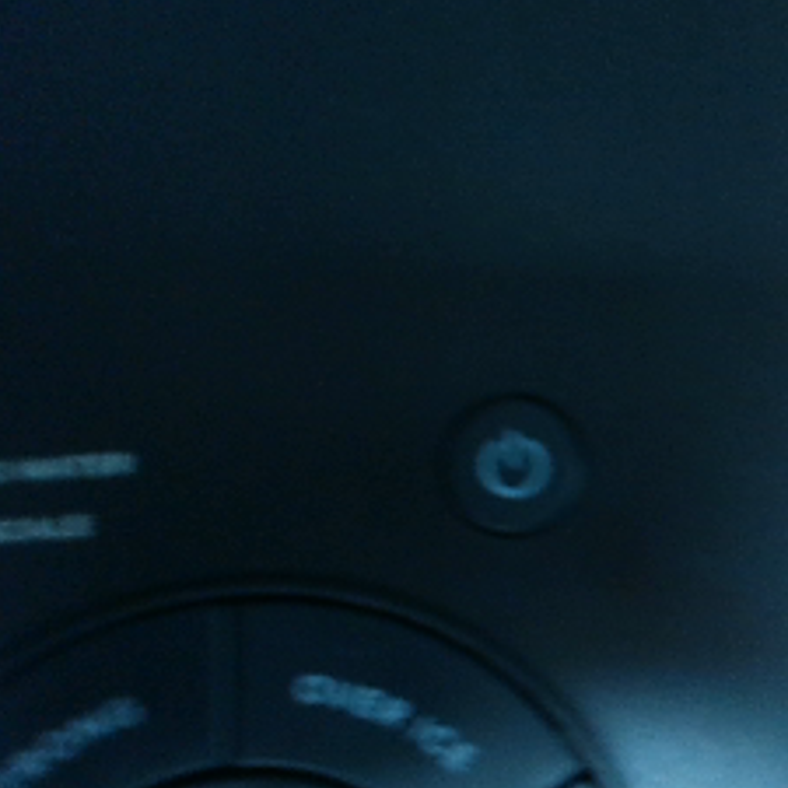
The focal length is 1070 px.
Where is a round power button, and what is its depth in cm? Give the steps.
Pixel: (513, 471)
Endpoints: (450, 467), (583, 467)
Apparent size = 583 - 450 = 133 px
Actual size ~ 1.2 cm
Depth = focal length * actual size / apparent size = 1070 * 1.2 / 133 = 9.7 cm
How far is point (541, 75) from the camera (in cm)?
9.7
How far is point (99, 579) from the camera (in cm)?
8.7
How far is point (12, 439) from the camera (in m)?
0.09
